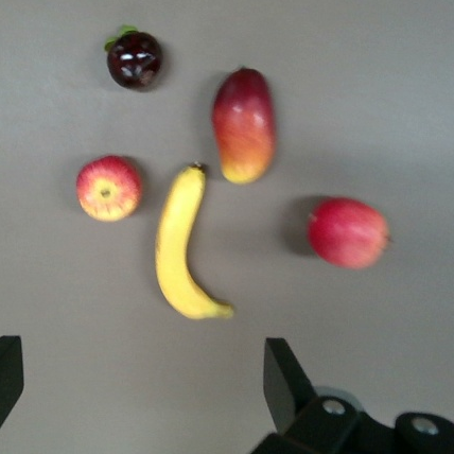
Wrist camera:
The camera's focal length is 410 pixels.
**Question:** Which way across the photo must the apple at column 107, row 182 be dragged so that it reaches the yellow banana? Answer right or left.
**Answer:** Right

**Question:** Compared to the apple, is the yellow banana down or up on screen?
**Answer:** Down

